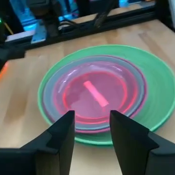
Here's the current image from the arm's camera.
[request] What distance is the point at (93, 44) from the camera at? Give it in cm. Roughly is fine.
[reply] 50
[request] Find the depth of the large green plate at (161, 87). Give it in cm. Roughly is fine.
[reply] 30
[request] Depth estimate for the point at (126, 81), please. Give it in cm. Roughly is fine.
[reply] 31
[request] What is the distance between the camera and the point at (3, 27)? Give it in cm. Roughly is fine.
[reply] 31
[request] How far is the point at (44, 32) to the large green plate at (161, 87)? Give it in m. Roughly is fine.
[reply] 0.45
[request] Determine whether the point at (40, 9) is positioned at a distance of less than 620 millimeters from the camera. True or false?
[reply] true
